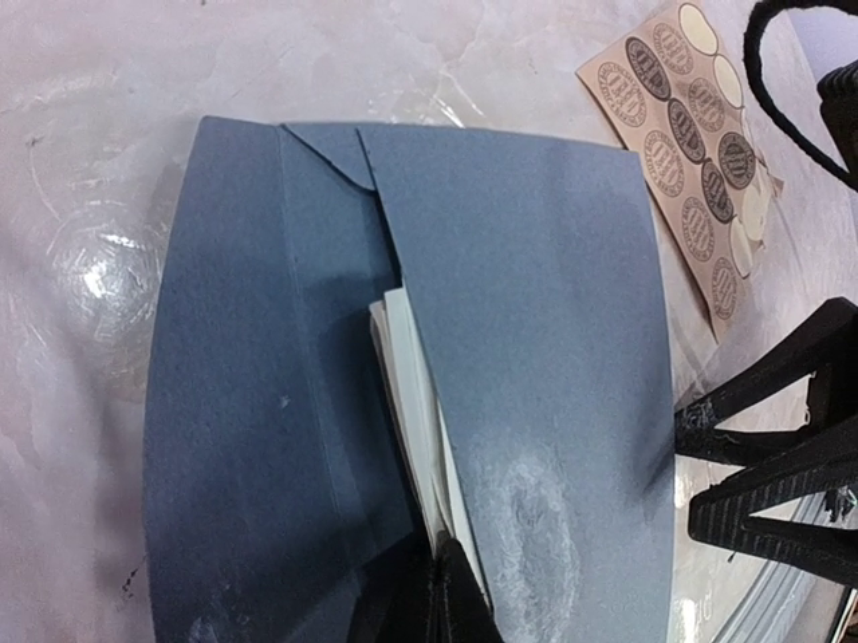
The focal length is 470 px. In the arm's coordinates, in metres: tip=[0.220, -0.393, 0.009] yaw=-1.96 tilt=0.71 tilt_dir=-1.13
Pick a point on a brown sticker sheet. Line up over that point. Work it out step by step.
Brown sticker sheet: at (665, 83)
Spot straight below the gripper: (433, 554)
Offset right in the image ≈ 0.104 m
Offset up in the image ≈ 0.143 m
Image right, in the arm's axes = (cos(yaw), sin(yaw)) = (cos(-1.96), sin(-1.96)) = (-0.379, -0.925)
Image up, in the arm's axes = (-sin(yaw), cos(yaw)) = (0.925, -0.379)
Move = offset right · image right + offset up · image up = 0.104 · (-0.379, -0.925) + 0.143 · (0.925, -0.379) = (0.093, -0.150) m
Target = tip + move = (0.220, -0.393) + (0.093, -0.150) = (0.313, -0.543) m
Length of the move = √(0.093² + (-0.150)²) = 0.176 m
Already lined up (within 0.02 m)? 0.176 ≥ 0.02, so no
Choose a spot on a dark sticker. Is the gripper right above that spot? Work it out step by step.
Dark sticker: at (645, 63)
Spot straight below the gripper: (433, 554)
Offset right in the image ≈ 0.093 m
Offset up in the image ≈ 0.147 m
Image right, in the arm's axes = (cos(yaw), sin(yaw)) = (cos(-1.96), sin(-1.96)) = (-0.379, -0.925)
Image up, in the arm's axes = (-sin(yaw), cos(yaw)) = (0.925, -0.379)
Move = offset right · image right + offset up · image up = 0.093 · (-0.379, -0.925) + 0.147 · (0.925, -0.379) = (0.101, -0.142) m
Target = tip + move = (0.220, -0.393) + (0.101, -0.142) = (0.321, -0.535) m
Length of the move = √(0.101² + (-0.142)²) = 0.174 m
Lined up (within 0.02 m)? 0.174 ≥ 0.02, so no
